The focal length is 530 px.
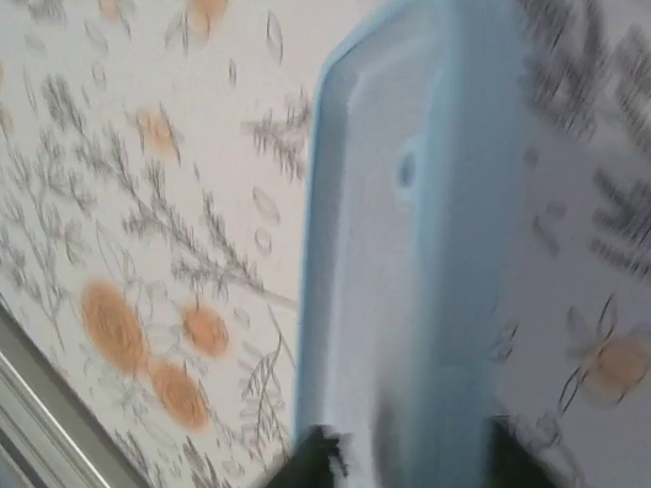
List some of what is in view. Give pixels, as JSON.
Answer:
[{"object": "case", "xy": [417, 235]}]

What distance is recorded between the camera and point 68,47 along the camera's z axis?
0.614 ft

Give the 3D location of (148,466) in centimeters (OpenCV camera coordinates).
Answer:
(-7.8, 10.0, 24.5)

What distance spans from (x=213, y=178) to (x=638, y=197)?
117mm

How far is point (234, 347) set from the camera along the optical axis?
0.183m

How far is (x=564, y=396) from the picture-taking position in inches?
4.62

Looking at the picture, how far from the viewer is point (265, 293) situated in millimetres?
167

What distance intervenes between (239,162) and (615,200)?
10.2cm

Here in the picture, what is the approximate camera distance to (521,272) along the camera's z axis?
11.5 cm

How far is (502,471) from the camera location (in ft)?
0.214

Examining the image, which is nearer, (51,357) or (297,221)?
(297,221)

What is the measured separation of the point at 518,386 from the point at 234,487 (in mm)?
134

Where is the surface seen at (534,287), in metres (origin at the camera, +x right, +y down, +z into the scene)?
(0.047, 0.010, 0.115)

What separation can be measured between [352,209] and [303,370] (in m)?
0.058

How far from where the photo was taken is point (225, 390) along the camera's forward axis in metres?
0.194

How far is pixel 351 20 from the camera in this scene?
0.405ft

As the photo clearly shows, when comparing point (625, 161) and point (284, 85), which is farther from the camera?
point (284, 85)

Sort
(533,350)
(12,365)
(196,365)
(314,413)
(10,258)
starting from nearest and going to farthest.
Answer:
(533,350), (314,413), (196,365), (10,258), (12,365)
